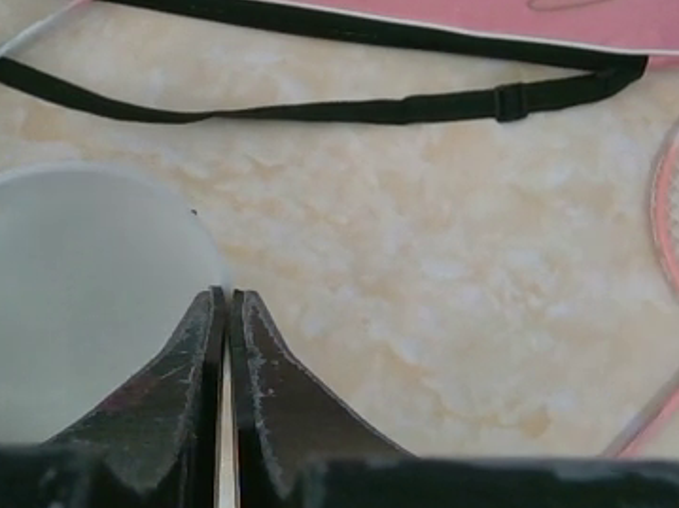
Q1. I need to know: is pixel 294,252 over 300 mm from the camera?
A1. yes

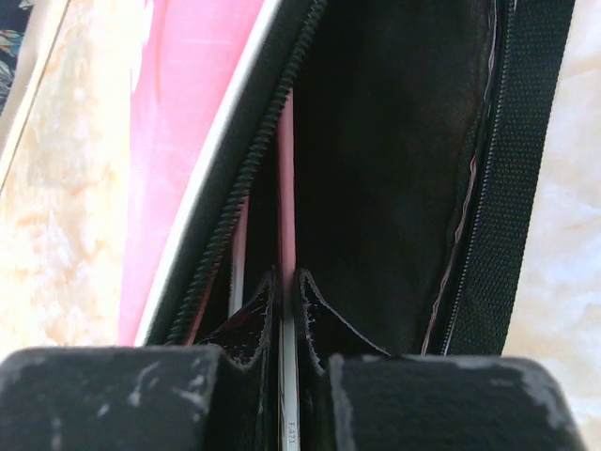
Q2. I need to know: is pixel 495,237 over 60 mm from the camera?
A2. yes

